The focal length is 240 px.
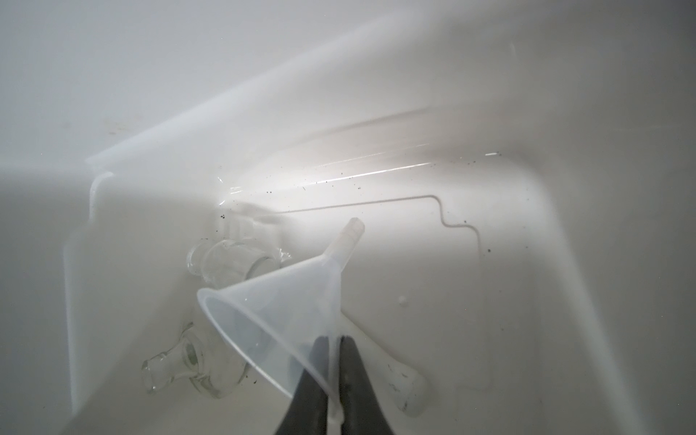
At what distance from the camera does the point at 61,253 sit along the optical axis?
0.548 feet

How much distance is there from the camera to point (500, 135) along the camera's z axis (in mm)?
144

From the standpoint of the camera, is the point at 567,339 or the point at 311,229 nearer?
the point at 567,339

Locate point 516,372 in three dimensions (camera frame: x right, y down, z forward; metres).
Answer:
(0.107, 0.088, 0.143)

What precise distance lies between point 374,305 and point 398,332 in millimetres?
24

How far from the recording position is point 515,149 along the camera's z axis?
14.1cm

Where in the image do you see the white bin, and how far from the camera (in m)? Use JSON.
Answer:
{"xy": [564, 189], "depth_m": 0.131}

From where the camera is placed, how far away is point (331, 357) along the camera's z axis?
3.60 inches

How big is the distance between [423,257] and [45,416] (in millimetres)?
264

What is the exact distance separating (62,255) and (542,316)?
307 mm

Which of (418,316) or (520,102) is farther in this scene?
(418,316)

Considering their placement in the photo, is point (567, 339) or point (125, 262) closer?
point (567, 339)

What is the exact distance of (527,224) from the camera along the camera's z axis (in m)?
0.14

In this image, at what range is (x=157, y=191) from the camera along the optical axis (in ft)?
0.69

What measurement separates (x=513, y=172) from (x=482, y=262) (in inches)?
2.09

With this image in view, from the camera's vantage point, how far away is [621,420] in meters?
0.12

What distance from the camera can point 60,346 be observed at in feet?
0.54

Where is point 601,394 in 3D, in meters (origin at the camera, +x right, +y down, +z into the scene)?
(0.139, 0.089, 0.127)

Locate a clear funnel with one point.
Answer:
(278, 305)

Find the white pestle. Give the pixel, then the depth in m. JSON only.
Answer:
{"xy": [399, 372], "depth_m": 0.176}
